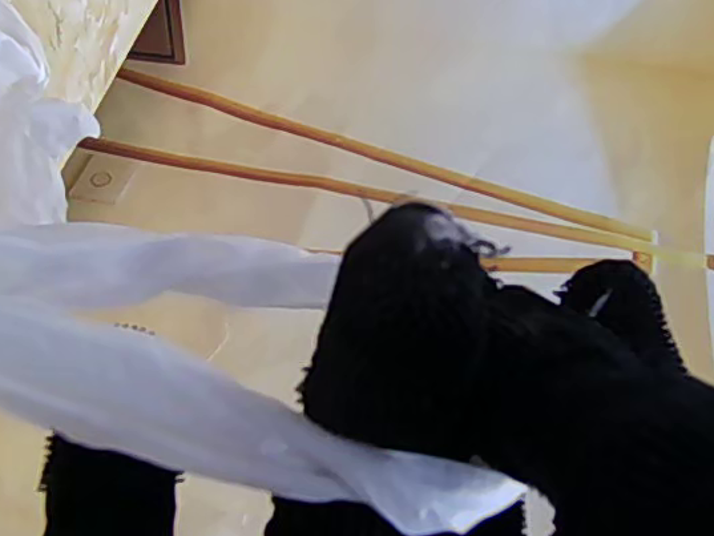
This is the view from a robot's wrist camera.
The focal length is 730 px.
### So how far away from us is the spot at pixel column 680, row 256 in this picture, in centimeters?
about 44.4 cm

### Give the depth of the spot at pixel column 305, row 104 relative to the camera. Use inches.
about 21.7 in

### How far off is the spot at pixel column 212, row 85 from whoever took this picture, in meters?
about 0.576 m

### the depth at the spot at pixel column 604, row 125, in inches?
about 19.7 in

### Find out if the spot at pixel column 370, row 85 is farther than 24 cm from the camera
yep

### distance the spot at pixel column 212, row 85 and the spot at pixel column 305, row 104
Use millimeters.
about 76 mm

